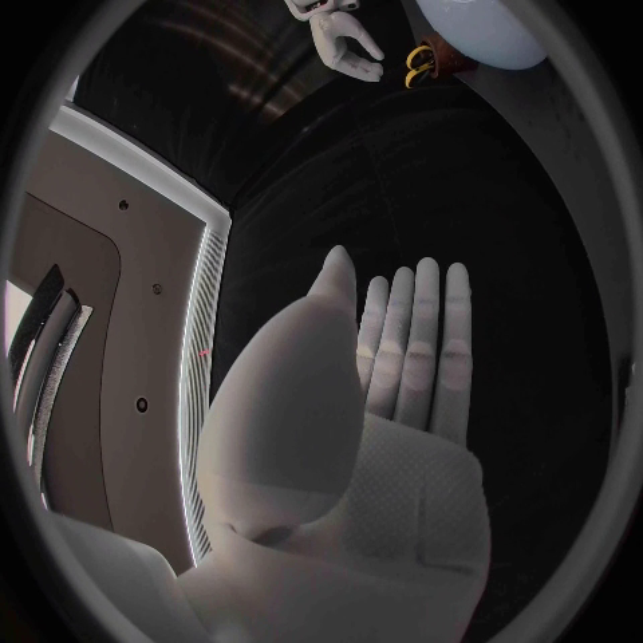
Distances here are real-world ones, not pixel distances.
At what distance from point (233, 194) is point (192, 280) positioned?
2.445 feet

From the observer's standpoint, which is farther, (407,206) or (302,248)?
(302,248)

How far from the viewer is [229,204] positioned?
4.931 feet

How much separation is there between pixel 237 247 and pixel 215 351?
0.698 metres

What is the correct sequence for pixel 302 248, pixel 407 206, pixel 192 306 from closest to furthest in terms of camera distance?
pixel 407 206 → pixel 302 248 → pixel 192 306

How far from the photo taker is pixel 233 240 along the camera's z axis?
4.667 feet

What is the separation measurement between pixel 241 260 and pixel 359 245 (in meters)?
0.954

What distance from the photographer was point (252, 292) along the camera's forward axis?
1.063 meters

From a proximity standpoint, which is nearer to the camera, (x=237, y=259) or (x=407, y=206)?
(x=407, y=206)

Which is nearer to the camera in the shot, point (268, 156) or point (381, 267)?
point (381, 267)

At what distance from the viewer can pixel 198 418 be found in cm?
107.1

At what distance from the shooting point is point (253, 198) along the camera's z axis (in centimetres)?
132.4

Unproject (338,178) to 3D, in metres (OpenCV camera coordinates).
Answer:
(0.071, -0.577, 0.797)

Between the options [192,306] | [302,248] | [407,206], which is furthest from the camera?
[192,306]

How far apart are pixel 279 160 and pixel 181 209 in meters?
0.877

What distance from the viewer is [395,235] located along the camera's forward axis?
596 mm

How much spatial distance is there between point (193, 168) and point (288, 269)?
4.187 ft

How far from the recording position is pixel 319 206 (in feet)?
2.760

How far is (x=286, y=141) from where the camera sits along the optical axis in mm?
1036

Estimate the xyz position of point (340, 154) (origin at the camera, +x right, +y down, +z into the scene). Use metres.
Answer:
(0.091, -0.721, 0.810)

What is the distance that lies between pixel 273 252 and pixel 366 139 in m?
0.709

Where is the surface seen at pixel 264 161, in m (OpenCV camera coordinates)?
(-0.466, -1.013, 1.163)

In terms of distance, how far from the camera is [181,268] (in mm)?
1134
